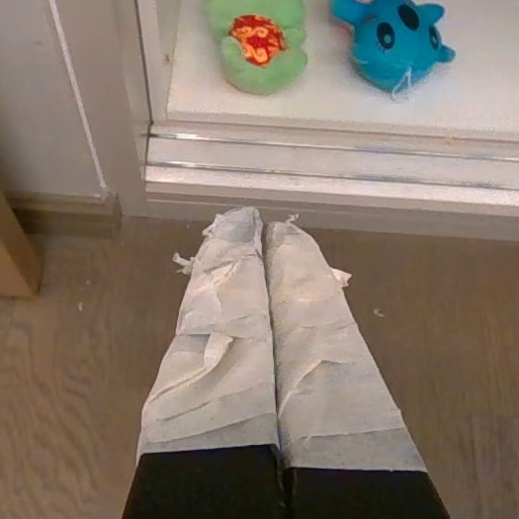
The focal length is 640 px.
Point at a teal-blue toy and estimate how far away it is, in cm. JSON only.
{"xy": [398, 47], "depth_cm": 73.4}
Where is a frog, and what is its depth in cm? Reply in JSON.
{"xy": [254, 6], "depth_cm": 76.9}
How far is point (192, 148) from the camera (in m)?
0.780
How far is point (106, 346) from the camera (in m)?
0.742
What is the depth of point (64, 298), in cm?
76.8
